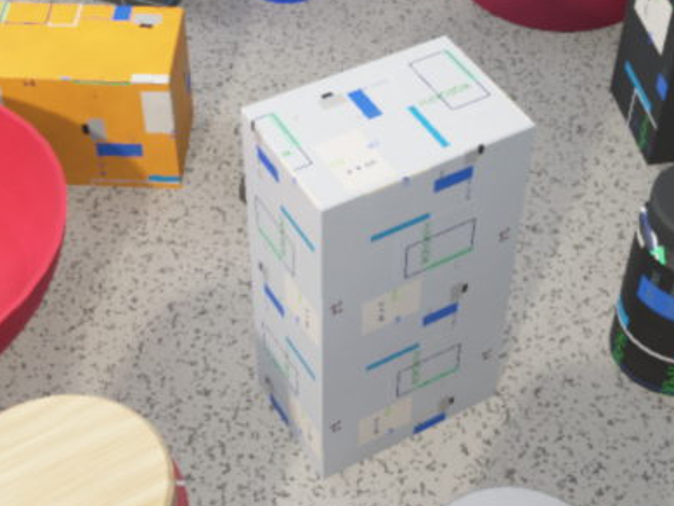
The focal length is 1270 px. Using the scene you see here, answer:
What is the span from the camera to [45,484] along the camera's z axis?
44.0 centimetres

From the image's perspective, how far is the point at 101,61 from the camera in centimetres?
66.0

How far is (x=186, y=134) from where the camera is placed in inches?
28.30

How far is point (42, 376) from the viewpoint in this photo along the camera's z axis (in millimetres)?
619

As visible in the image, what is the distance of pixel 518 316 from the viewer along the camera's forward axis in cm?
64.5

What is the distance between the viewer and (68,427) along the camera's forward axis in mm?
455

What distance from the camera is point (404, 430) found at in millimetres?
587

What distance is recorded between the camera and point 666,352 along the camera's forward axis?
1.913 feet

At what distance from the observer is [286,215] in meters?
0.486
